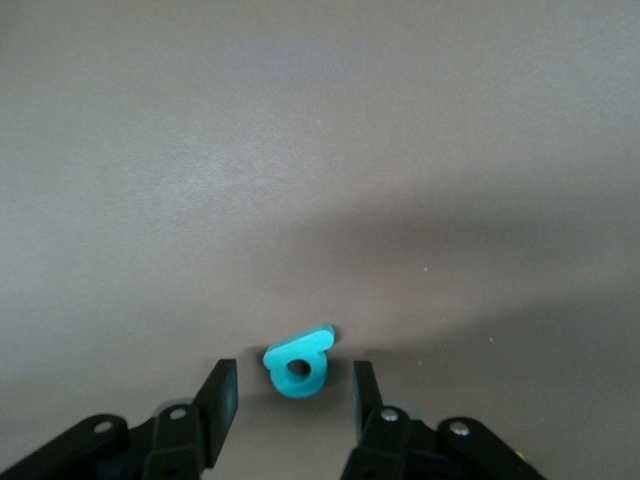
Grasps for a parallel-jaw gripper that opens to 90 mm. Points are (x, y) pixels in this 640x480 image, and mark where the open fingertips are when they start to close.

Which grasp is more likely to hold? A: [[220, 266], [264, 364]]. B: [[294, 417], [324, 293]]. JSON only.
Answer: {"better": "B", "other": "finger_hits_object"}

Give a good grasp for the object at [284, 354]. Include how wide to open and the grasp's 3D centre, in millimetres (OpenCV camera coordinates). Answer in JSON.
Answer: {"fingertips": [[285, 310], [329, 406]], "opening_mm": 47, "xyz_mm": [-6, 51, 167]}

